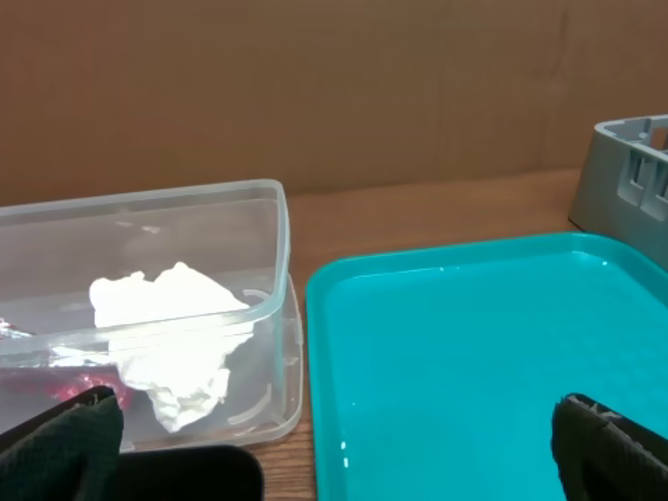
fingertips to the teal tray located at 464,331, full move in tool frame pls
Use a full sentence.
The TCP reaches the teal tray located at 464,331 after a tool-frame translation of 3.9 inches to the right, 5.5 inches down and 8.7 inches forward.
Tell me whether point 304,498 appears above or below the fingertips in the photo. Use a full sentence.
In the photo, point 304,498 is below the fingertips.
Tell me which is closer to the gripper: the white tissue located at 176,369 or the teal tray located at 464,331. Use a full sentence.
From the fingertips, the nearer of the white tissue located at 176,369 and the teal tray is the white tissue.
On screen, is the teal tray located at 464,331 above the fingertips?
Yes.
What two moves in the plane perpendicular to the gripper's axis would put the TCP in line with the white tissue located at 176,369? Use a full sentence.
The in-plane displacement from the gripper axis to the white tissue located at 176,369 amounts to 4.0 inches to the left and 4.7 inches down.
